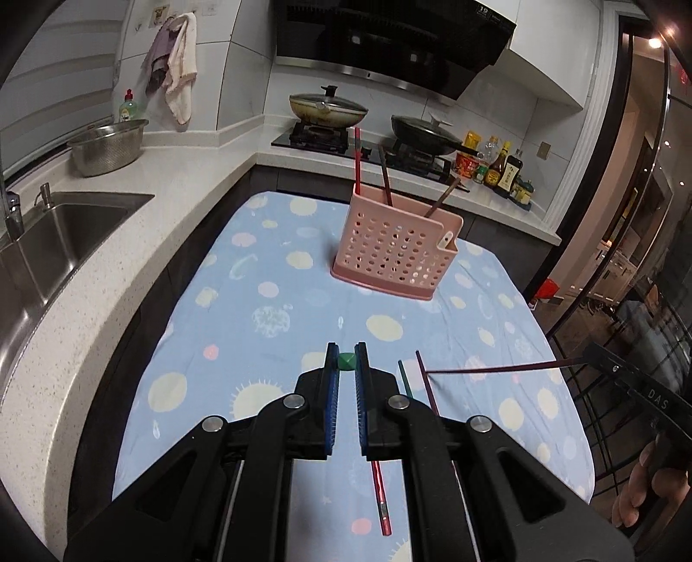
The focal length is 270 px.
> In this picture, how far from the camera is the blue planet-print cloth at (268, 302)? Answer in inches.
About 13.9 in.
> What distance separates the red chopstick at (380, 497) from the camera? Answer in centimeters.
Depth: 19.5 cm.
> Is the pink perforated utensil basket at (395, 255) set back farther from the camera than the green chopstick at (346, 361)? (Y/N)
Y
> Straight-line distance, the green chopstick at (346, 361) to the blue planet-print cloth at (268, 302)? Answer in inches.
About 10.2 in.
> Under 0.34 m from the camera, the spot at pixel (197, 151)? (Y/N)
N
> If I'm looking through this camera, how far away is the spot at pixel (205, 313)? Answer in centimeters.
About 31.0 cm.
